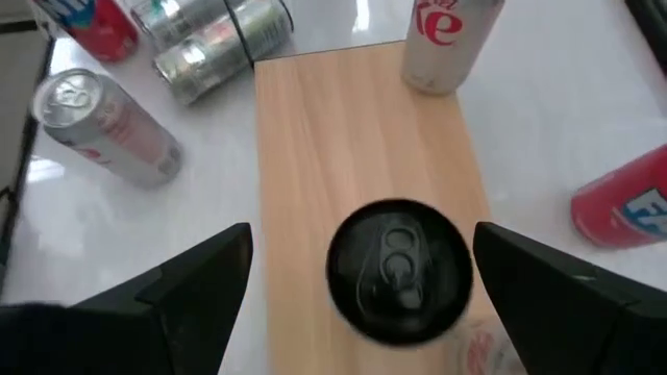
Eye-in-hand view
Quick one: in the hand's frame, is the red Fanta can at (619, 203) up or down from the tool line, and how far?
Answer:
Down 4.8 cm
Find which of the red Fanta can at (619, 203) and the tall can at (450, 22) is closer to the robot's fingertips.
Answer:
The tall can
